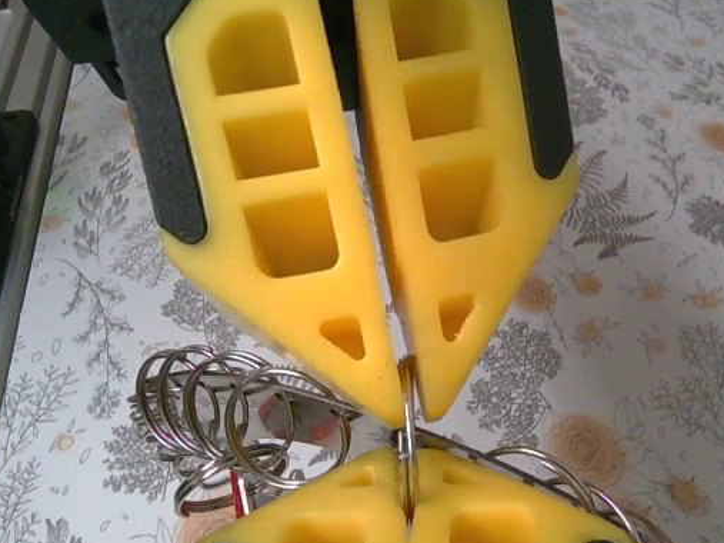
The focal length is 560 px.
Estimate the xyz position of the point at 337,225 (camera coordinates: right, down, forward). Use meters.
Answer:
(-0.003, -0.006, 0.072)

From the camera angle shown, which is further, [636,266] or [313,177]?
[636,266]

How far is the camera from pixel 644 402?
0.312m

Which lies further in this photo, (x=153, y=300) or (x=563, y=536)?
(x=153, y=300)

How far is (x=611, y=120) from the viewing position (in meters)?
0.472

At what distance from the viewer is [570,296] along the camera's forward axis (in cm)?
35.9

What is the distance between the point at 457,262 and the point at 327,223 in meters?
0.019

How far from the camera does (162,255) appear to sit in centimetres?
38.9

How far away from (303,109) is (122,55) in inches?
0.92

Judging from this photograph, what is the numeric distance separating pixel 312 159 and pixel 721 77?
1.922ft

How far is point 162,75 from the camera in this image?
71 mm

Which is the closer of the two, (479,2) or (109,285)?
(479,2)

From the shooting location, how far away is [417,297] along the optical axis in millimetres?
73

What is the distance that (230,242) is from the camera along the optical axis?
0.236ft

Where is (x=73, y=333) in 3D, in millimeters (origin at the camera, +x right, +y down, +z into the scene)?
(-175, 38, 351)

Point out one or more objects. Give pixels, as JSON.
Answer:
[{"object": "keyring", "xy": [410, 450]}, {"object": "red key tag", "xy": [299, 429]}]

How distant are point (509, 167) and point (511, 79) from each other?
1.2cm

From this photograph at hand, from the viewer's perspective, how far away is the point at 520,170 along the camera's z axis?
7.3cm
